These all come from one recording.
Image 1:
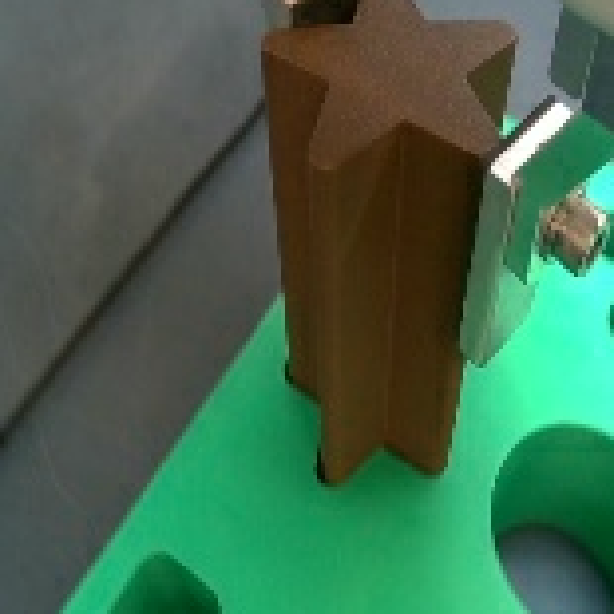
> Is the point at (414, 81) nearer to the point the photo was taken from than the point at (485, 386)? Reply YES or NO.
YES.
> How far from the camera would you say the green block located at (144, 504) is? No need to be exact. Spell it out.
One hundred seventy-five millimetres.
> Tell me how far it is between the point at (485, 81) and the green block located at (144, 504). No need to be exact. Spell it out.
One hundred twenty-two millimetres.
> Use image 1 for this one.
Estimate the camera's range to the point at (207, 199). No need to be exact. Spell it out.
Three hundred eleven millimetres.
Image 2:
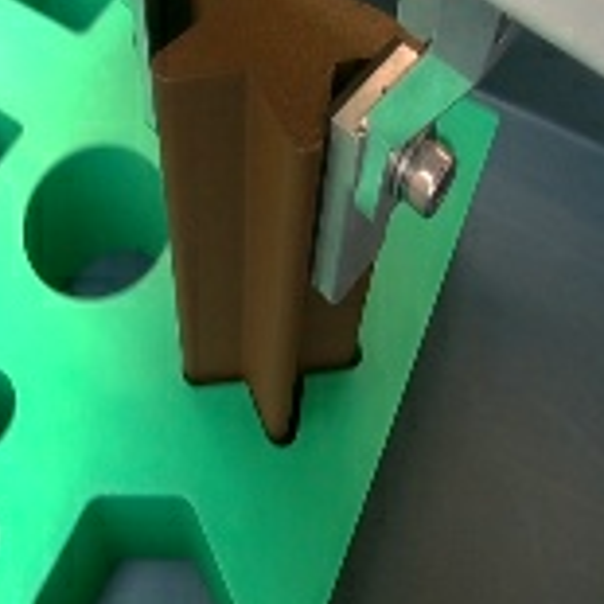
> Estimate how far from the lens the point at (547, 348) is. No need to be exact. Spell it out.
Two hundred sixty-one millimetres.
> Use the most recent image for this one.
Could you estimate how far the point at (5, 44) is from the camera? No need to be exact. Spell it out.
Two hundred thirty-five millimetres.
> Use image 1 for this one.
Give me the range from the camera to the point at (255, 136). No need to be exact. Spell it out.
Three hundred thirty-four millimetres.
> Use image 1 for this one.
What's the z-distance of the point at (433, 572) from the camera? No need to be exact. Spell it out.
One hundred fifty-eight millimetres.
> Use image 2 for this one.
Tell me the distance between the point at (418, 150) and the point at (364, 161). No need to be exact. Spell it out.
Nine millimetres.
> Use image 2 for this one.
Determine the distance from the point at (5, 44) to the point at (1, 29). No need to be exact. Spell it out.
Eight millimetres.
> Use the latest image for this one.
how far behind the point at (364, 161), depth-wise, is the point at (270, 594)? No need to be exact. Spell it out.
Forty-nine millimetres.
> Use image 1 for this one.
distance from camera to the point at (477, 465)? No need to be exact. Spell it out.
One hundred seventy-three millimetres.
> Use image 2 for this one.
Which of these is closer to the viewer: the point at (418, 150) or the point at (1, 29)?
The point at (418, 150).
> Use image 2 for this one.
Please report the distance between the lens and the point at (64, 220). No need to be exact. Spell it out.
Two hundred twenty-seven millimetres.
